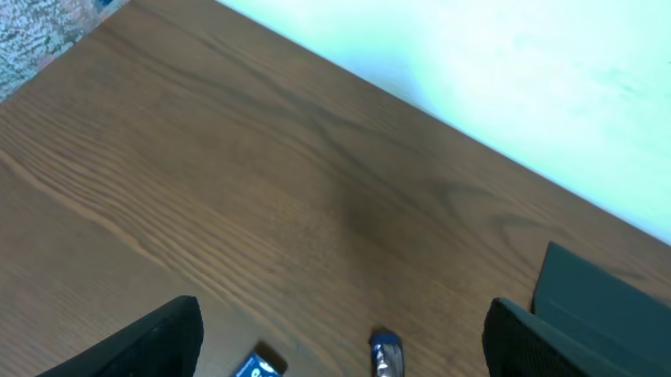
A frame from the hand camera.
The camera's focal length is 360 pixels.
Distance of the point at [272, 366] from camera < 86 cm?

Yes.

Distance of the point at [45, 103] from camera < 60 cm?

Yes.

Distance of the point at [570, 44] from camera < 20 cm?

No.

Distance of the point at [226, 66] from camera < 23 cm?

No.

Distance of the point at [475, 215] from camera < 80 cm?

Yes.

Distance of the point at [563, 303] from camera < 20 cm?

No.

